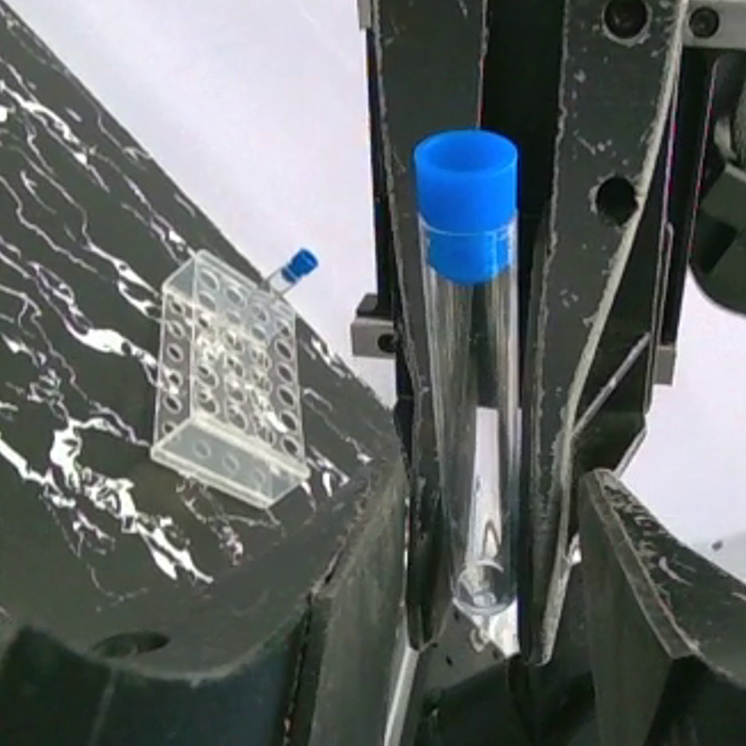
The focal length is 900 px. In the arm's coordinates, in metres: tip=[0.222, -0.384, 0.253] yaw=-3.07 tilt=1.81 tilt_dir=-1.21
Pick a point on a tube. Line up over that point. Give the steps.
Tube: at (472, 394)
Going straight down, the gripper lands at: (495, 492)
Gap right in the picture ≈ -0.020 m
Gap up in the picture ≈ -0.007 m, ignoring height (the point only appears above the landing spot because of the viewpoint)
Picture right, in the arm's axes = (cos(yaw), sin(yaw)) = (cos(-3.07), sin(-3.07)) = (-0.997, -0.072)
Picture up, in the arm's axes = (-sin(yaw), cos(yaw)) = (0.072, -0.997)
Move = gap right × picture right + gap up × picture up = -0.020 × (-0.997, -0.072) + (-0.007) × (0.072, -0.997) = (0.019, 0.008) m
New position = tip + move = (0.222, -0.384) + (0.019, 0.008) = (0.241, -0.376) m
Length of the move = √(0.019² + 0.008²) = 0.021 m
Already lined up (within 0.02 m)? 0.021 ≥ 0.02, so no
